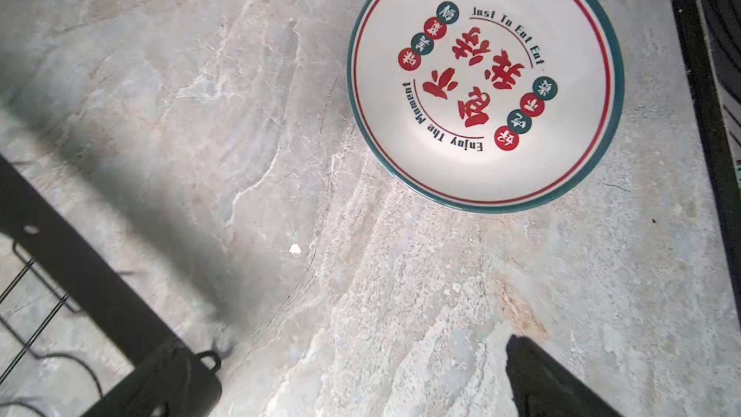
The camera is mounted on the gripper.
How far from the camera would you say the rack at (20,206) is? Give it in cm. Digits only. 21.1
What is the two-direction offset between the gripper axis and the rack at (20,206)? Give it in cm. 20.9 left and 2.7 down
